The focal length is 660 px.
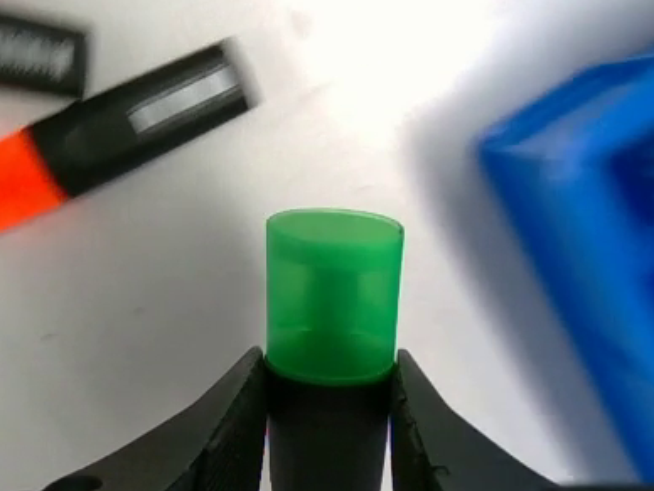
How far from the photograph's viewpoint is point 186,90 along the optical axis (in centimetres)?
22.4

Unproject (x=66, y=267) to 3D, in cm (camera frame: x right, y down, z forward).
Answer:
(-9.5, 0.8, 24.4)

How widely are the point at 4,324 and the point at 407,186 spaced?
158mm

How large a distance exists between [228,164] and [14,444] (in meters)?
0.138

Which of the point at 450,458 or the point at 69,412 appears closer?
the point at 450,458

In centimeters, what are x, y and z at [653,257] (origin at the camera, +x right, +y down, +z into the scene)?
(13.1, 0.5, 25.9)

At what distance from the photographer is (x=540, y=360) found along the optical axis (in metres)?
0.269

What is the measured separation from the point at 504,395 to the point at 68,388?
0.175 metres

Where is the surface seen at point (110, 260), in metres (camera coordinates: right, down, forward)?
(-0.079, 0.006, 0.245)

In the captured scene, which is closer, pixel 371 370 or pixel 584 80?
pixel 371 370

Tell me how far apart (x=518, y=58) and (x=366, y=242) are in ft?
0.492

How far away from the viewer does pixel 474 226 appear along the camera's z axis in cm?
25.4

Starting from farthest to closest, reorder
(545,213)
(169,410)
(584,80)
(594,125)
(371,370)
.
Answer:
(169,410) > (584,80) > (545,213) > (594,125) > (371,370)

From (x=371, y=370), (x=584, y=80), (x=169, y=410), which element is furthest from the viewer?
(x=169, y=410)

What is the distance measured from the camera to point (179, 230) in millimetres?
245

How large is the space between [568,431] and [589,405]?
0.046 ft

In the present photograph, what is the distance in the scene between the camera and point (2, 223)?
0.752 ft

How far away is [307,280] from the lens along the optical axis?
0.124m

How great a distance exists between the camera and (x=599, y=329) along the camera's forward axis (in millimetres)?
211

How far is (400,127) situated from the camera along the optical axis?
244 mm

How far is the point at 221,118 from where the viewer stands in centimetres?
23.2

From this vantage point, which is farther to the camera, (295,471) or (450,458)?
(295,471)

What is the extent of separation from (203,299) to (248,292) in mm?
17
